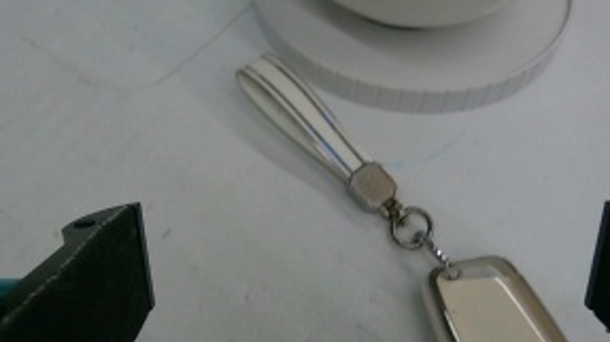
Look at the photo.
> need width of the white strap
2.0 cm
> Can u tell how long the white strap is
6.6 cm
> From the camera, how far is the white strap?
19.6 cm
